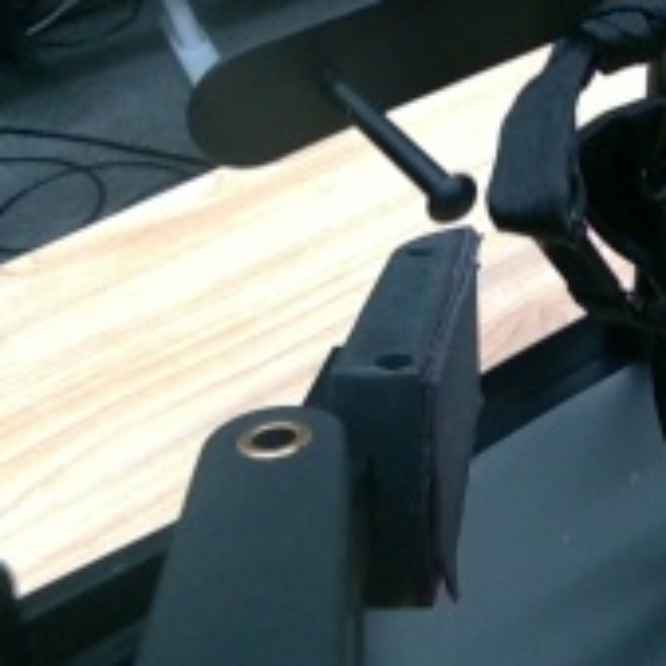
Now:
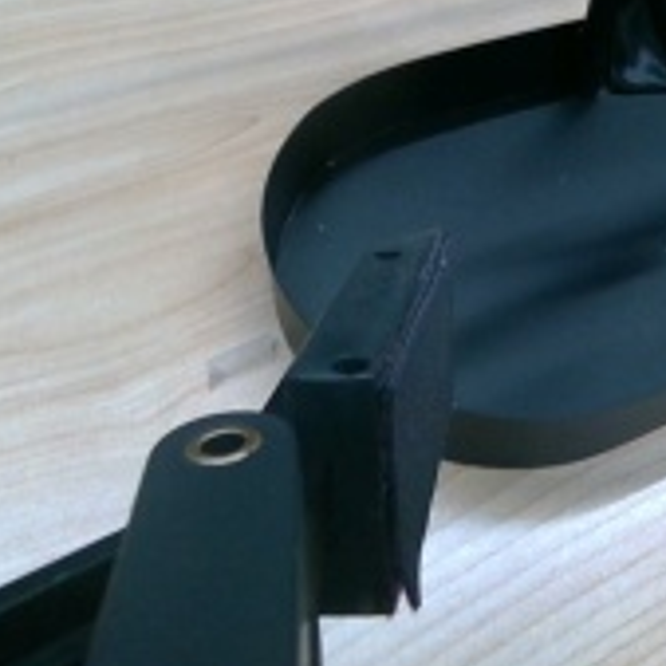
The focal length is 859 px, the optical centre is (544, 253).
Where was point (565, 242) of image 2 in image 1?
[647, 561]
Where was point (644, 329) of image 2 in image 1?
out of view
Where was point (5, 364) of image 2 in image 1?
out of view
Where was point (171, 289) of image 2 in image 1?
out of view
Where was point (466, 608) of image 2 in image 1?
out of view
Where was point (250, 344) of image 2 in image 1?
out of view
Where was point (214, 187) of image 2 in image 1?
hidden
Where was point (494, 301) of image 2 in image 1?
[580, 654]
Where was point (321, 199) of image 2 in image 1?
hidden
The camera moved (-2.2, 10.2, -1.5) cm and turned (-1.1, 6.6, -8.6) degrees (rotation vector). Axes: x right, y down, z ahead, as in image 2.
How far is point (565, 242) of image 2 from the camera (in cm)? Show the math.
Same point in image 1: (647, 561)
Lens distortion: small
Corrected for the turn = (647, 561) rotated by (1.1, -6.6, 8.6) degrees = (502, 546)
Parallax in y = 546 - 242 = 304 px
Pixels from centre = 546 - 253 = 293 px
Depth = (focal length * move down - pixels from centre * move ahead) / parallax = (859 * 10.2 - 293 * (-1.5)) / 304 = (8761.8 - (-439.5)) / 304 = 9201.3 / 304 = 30.3 cm
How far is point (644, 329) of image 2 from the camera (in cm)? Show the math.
Same point in image 1: out of view, so can't triangulate
Depth by eye ~ 28.1 cm
